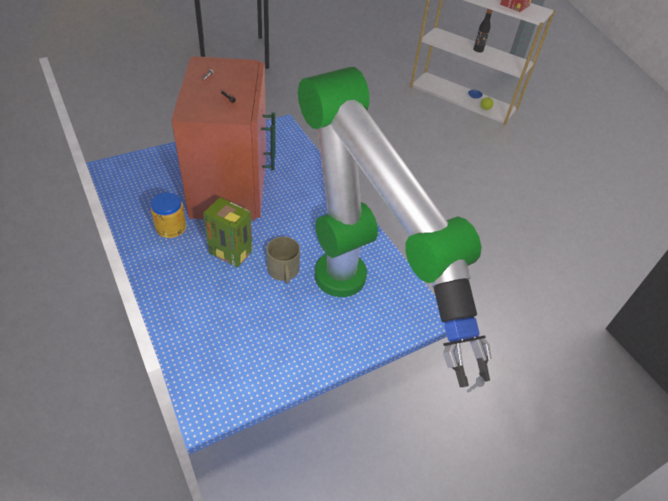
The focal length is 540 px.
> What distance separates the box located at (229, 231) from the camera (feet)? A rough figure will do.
4 ft
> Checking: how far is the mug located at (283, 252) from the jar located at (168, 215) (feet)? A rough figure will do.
1 ft
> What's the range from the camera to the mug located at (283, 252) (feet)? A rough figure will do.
5 ft
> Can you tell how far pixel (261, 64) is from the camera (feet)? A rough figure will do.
5 ft
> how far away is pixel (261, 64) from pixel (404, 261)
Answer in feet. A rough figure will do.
2 ft
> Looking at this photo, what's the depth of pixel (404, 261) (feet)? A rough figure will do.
5 ft
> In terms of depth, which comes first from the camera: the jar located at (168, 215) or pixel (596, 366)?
The jar located at (168, 215)
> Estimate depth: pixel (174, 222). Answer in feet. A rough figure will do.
5 ft
